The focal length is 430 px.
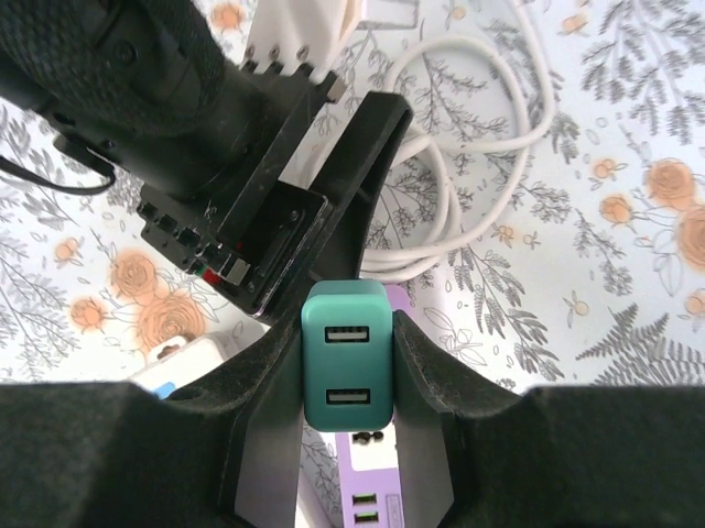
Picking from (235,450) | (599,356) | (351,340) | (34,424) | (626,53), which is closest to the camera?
(34,424)

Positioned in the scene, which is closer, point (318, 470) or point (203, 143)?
point (203, 143)

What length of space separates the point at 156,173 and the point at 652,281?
27.9 centimetres

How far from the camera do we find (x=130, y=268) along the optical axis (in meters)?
0.281

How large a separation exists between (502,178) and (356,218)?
0.134 meters

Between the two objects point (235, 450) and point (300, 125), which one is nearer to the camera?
point (235, 450)

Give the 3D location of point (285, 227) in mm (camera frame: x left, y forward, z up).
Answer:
(26, 161, 13)

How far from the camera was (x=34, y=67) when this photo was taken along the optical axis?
0.113 m

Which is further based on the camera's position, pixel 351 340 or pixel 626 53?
pixel 626 53

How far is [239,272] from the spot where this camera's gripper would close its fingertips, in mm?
44

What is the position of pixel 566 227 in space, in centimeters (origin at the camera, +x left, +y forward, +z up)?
(-13.3, 27.0, 2.2)

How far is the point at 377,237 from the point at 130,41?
17.8cm

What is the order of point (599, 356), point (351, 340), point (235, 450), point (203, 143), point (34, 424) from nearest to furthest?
1. point (34, 424)
2. point (235, 450)
3. point (351, 340)
4. point (203, 143)
5. point (599, 356)

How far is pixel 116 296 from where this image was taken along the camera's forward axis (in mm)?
280

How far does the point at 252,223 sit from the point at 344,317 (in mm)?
72

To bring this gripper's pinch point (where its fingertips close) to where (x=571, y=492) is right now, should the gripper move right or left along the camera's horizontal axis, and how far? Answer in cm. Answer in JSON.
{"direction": "right", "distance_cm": 1.7}

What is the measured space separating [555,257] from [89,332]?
30.0cm

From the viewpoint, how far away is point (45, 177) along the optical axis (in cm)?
29.1

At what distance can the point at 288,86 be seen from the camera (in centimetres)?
16.3

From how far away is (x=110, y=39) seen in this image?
0.119m

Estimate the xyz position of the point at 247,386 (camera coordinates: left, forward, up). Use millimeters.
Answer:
(20, 79, -23)

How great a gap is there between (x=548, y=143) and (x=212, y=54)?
218mm

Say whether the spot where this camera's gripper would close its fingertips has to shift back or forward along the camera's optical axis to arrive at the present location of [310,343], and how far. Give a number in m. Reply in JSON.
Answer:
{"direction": "back", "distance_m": 0.042}

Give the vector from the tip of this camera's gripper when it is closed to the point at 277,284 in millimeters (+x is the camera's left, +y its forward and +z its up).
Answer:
(26, 5, 11)

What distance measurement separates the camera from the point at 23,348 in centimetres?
27.9

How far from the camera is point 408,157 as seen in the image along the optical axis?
0.843ft

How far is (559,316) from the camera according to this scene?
0.264 metres
